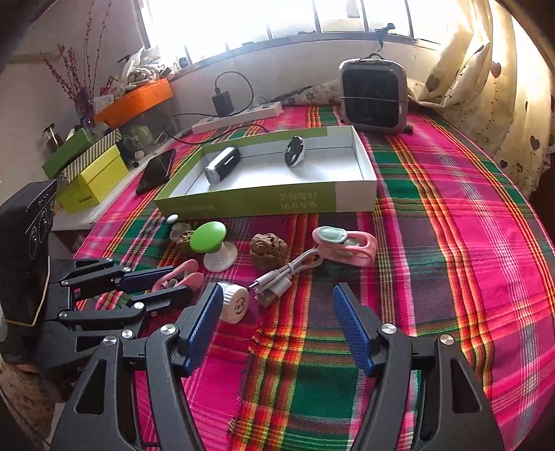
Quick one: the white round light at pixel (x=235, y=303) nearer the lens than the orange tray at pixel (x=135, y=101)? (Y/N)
Y
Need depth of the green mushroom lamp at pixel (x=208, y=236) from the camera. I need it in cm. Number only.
16.8
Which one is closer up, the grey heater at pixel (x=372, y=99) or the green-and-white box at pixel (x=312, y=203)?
green-and-white box
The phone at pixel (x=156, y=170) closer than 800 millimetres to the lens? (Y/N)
Y
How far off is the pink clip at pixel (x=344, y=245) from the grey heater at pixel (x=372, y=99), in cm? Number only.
27.3
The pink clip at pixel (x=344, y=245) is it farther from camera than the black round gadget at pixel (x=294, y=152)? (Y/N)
N
